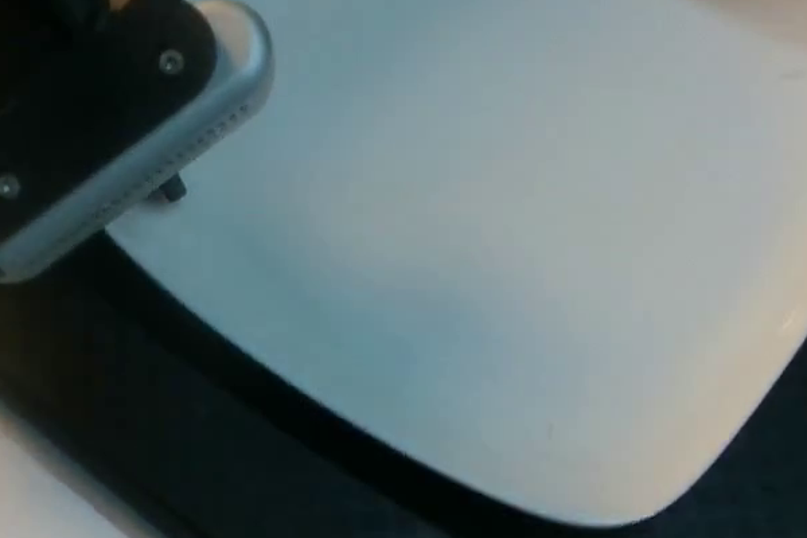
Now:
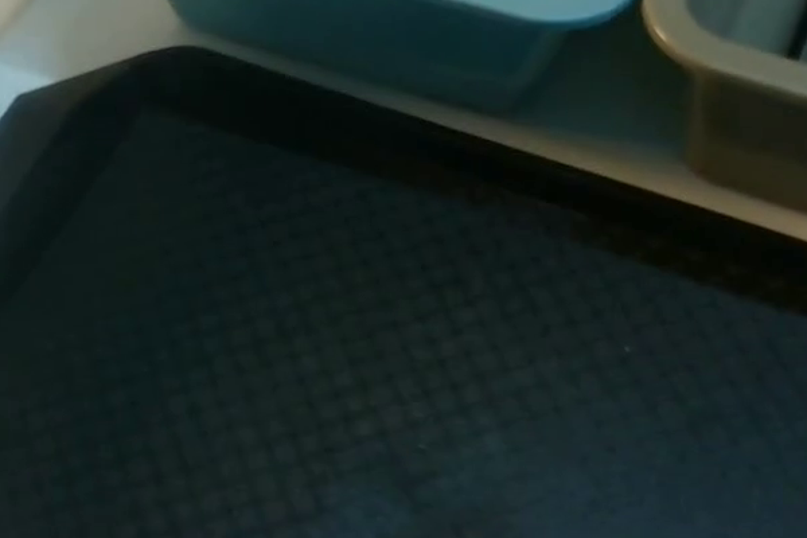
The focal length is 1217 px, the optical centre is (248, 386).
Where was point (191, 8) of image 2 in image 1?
out of view
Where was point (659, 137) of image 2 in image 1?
out of view
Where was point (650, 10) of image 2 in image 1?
out of view
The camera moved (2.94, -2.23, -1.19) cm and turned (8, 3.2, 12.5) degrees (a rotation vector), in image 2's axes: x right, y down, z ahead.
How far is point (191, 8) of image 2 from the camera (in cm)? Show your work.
Same point in image 1: out of view, so can't triangulate
Estimated depth: about 55.4 cm
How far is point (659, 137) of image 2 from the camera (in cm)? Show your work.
Same point in image 1: out of view, so can't triangulate
Estimated depth: about 52.7 cm
